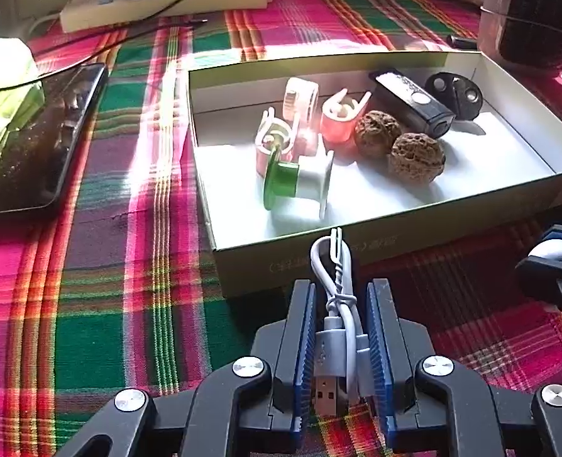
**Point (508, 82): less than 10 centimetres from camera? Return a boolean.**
False

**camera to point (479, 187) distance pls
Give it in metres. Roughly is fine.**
0.22

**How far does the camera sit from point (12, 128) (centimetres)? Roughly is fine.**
25

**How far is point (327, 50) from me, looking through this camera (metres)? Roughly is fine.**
0.33

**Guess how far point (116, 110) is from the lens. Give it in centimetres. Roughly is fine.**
26

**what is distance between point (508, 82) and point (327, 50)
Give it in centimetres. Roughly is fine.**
16

